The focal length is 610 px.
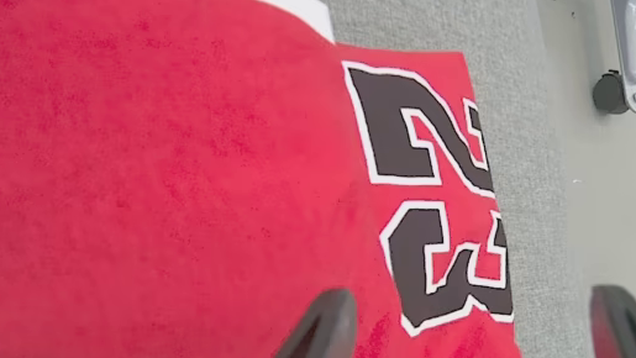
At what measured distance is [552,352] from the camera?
0.791 ft

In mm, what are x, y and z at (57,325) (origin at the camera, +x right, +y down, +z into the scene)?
(-56, 32, 144)

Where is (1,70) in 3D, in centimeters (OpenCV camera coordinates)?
(-6.8, -2.3, 15.3)

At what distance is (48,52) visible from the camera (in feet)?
0.520

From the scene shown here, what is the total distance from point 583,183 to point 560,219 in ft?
2.149

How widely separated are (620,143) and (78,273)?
947 millimetres

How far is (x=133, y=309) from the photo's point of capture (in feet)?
0.494

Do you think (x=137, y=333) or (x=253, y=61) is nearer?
(x=137, y=333)

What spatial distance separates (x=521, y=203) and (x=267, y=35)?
0.131 meters

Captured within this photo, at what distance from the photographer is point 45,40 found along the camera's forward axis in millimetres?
159

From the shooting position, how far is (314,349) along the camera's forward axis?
93 millimetres

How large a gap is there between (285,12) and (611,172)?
32.28 inches

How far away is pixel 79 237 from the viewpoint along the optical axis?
0.494 feet

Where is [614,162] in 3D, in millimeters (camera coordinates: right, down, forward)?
(459, -31, 896)

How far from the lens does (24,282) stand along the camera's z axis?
0.473ft

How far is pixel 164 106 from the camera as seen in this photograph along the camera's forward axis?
167 mm

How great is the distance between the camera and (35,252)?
146 millimetres

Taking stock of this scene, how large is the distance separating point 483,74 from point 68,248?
18.9 centimetres

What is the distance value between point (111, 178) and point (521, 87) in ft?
0.643
